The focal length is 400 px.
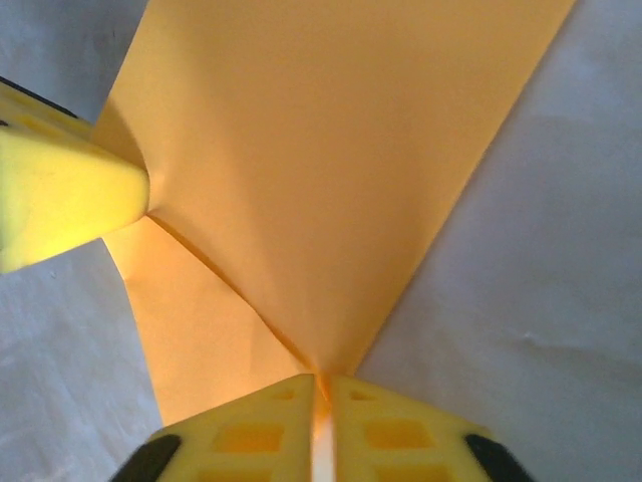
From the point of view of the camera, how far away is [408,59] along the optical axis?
77mm

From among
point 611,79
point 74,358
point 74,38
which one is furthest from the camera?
point 74,358

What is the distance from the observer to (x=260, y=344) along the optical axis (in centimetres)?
10.8

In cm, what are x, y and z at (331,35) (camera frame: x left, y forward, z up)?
(-0.2, 8.5, 4.5)

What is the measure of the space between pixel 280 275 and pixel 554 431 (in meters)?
0.066

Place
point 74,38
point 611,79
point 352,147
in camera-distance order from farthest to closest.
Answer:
point 74,38 → point 352,147 → point 611,79

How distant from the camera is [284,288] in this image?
0.331 ft

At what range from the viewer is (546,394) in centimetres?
7.1

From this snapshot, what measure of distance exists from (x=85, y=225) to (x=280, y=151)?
5.6cm

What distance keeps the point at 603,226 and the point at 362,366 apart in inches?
2.18

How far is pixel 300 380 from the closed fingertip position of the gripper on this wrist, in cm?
1.1

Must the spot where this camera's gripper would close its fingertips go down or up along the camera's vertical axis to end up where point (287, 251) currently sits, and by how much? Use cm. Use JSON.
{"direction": "up", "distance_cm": 3.4}

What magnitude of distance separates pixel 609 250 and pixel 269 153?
2.87 inches

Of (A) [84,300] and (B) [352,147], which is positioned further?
(A) [84,300]

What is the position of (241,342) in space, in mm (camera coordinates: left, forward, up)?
(23, 112, -28)

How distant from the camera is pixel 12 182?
8.6cm

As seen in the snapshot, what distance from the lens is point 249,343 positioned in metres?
0.110

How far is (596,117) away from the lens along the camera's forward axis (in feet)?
0.203

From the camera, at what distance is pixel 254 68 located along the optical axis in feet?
0.320

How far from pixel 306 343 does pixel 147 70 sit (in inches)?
3.66

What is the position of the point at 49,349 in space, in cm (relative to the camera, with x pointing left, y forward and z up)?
(13.1, 18.9, -5.1)

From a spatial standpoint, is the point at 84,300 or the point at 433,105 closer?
the point at 433,105

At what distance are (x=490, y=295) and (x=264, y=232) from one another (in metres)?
0.056

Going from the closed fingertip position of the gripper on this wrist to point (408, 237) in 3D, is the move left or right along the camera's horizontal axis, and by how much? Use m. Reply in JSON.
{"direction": "right", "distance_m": 0.017}

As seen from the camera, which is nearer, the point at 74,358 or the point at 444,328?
the point at 444,328

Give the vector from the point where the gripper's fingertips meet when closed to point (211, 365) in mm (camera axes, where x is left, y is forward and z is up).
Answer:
(34, 27, -1)

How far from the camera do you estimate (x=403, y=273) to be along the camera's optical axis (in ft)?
0.272
